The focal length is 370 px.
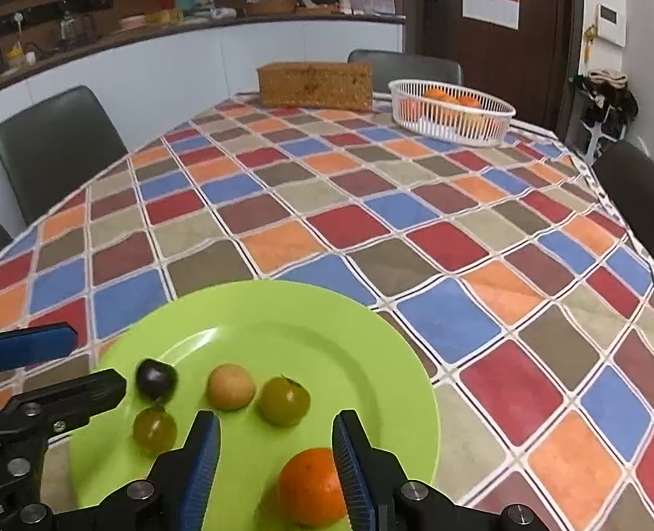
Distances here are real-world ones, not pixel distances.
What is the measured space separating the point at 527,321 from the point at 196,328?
10.52 inches

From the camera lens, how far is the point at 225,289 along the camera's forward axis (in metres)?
0.270

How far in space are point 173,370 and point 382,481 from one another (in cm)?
17.0

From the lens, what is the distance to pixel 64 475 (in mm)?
159

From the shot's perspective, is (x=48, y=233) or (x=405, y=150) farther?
(x=405, y=150)

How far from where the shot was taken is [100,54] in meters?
0.927

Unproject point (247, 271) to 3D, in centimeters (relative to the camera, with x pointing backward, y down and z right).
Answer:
(-31.9, 0.5, -6.9)

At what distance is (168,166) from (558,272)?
0.548m

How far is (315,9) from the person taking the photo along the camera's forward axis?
4.987 ft

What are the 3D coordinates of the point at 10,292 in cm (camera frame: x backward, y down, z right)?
(-29.8, 1.5, -34.5)

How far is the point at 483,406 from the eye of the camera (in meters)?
0.218

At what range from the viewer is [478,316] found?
0.285 metres

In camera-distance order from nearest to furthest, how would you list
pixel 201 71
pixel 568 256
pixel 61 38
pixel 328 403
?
pixel 328 403 → pixel 568 256 → pixel 61 38 → pixel 201 71

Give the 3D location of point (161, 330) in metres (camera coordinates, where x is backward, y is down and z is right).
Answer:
(-0.239, 0.044, -0.115)

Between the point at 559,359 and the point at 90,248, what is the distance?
0.473 m

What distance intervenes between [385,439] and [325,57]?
181.0 cm

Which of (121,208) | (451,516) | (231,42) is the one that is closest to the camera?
(451,516)

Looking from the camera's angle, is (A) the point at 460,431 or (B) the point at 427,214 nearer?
(A) the point at 460,431

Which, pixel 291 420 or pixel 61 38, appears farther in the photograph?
pixel 61 38

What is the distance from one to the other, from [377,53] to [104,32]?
120.5 cm

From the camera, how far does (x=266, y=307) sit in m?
0.262

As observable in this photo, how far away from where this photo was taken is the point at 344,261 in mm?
333

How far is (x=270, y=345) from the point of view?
0.808ft
